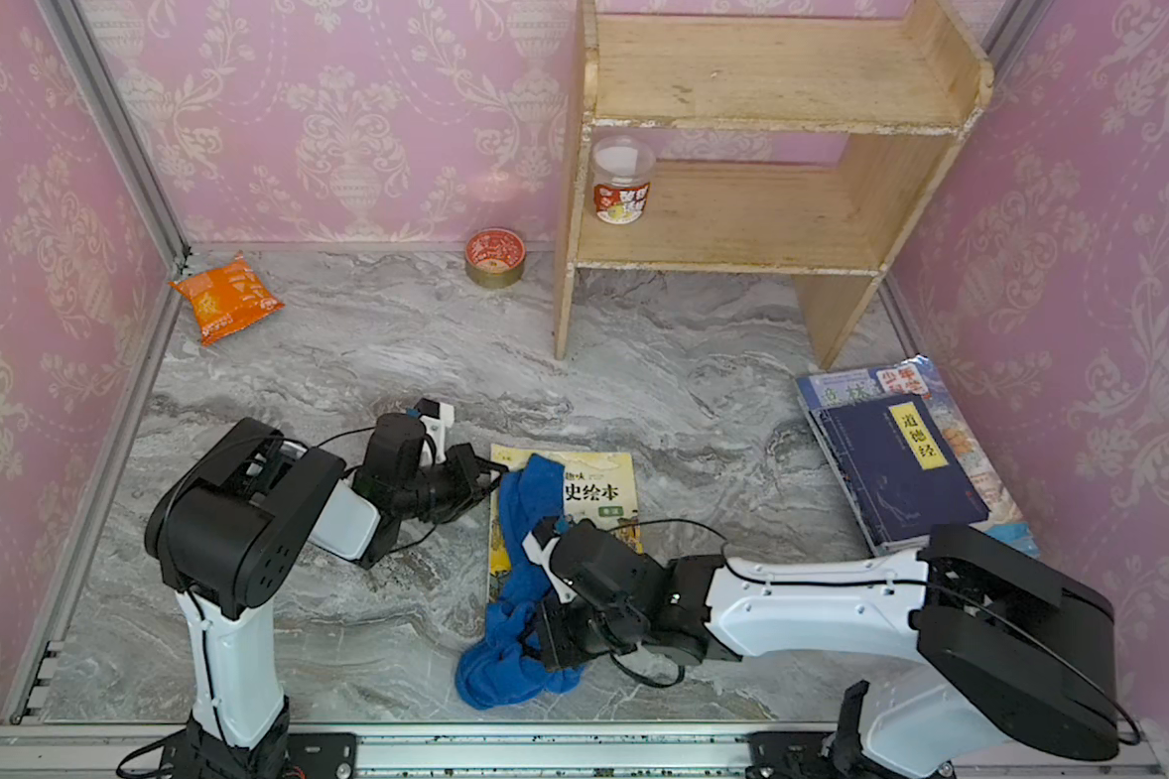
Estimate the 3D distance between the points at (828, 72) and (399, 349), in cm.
66.5
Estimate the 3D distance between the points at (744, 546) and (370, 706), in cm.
47.5
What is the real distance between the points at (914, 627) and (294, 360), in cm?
85.4
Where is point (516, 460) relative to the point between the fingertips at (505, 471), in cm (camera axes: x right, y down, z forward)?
1.4, -1.4, 0.3
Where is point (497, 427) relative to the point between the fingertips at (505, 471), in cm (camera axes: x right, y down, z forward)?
-1.0, -5.0, 5.4
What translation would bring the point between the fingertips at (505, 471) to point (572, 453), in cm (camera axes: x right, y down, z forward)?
8.9, -1.9, 2.7
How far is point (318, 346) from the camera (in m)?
1.10
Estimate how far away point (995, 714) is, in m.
0.46
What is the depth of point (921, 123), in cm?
75.3
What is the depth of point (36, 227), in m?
0.90
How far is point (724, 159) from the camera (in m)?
1.14
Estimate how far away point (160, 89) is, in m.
1.05
